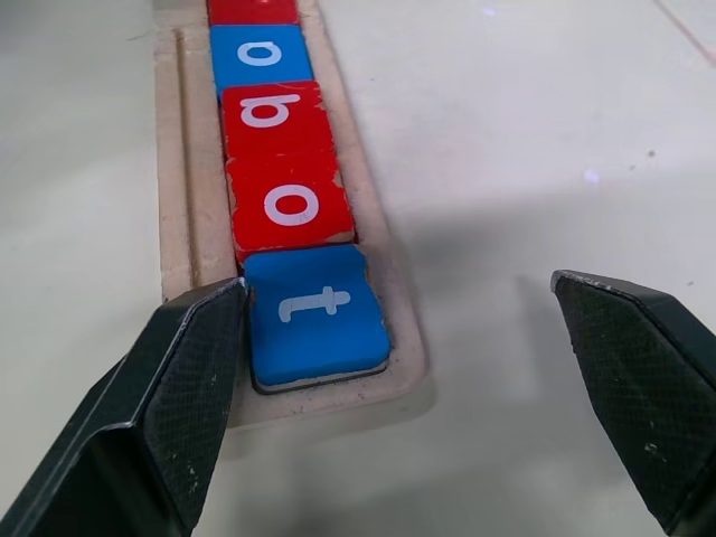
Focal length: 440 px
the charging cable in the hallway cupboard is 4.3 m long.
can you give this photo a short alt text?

red and blue letter tiles lined up in a tan tray, with two dark gripper fingers at the edges.

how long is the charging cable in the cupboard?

the charging cable is 4.3 m long.

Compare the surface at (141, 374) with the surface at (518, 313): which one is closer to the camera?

The surface at (141, 374).

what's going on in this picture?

a gripper with two dark fingers is over a pale surface, near a tan tray holding a row of red and blue tiles with white letters.

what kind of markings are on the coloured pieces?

they have white lowercase letters on them.

